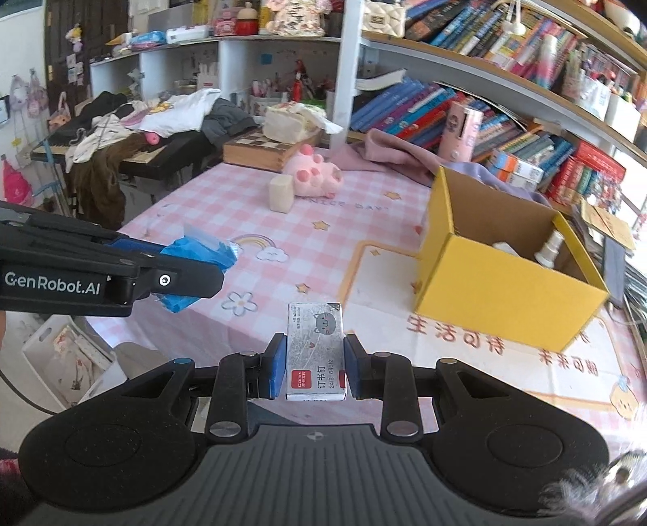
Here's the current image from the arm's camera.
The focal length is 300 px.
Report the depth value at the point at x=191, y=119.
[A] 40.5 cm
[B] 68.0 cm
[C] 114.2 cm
B

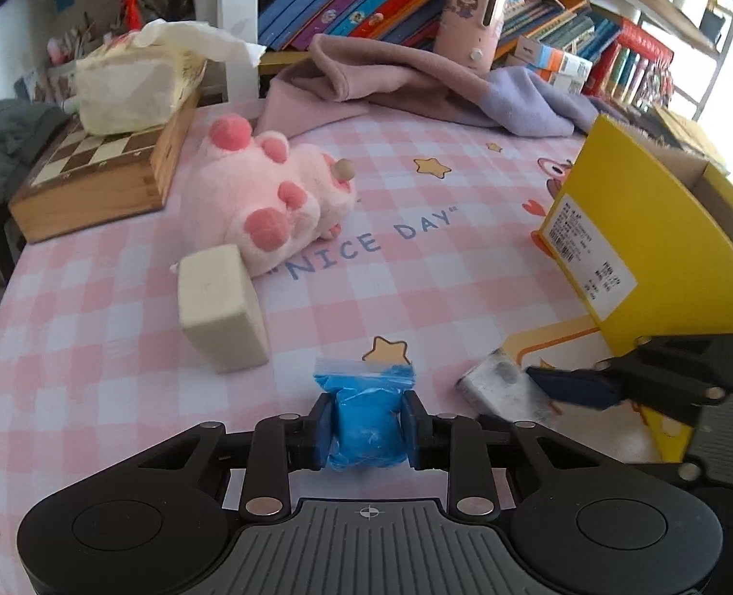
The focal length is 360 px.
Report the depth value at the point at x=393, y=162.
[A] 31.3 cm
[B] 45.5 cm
A

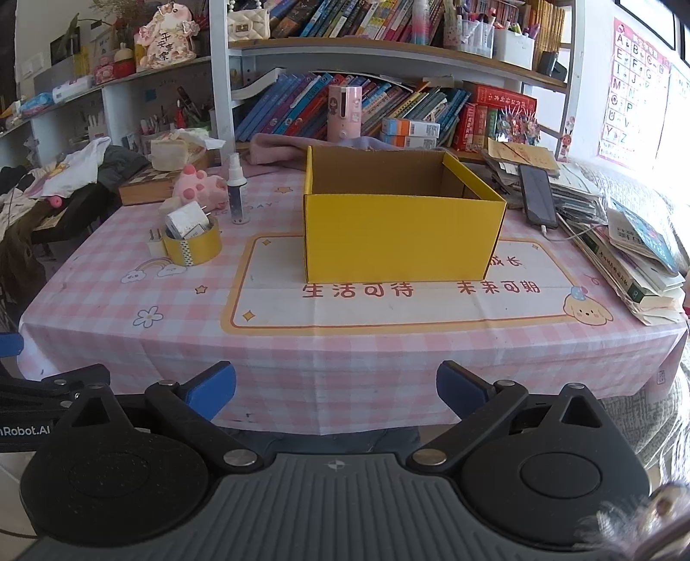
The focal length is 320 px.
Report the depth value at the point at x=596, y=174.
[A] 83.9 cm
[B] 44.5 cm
A

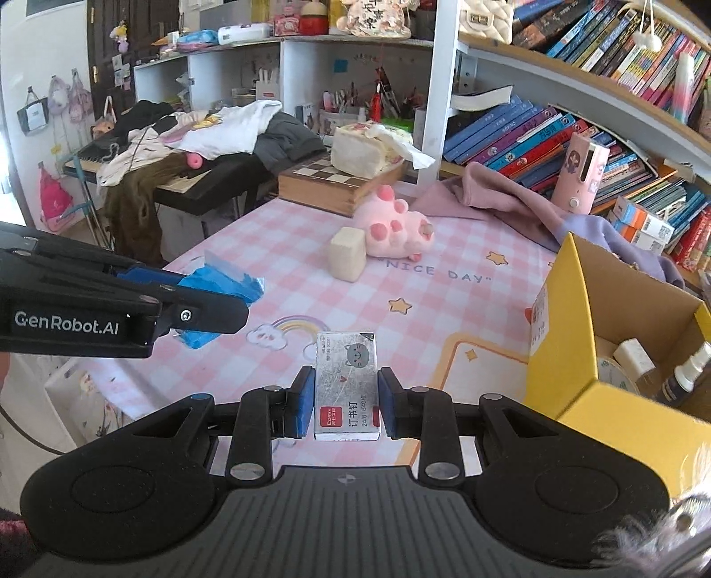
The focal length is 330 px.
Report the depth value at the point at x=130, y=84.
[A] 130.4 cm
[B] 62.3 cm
A

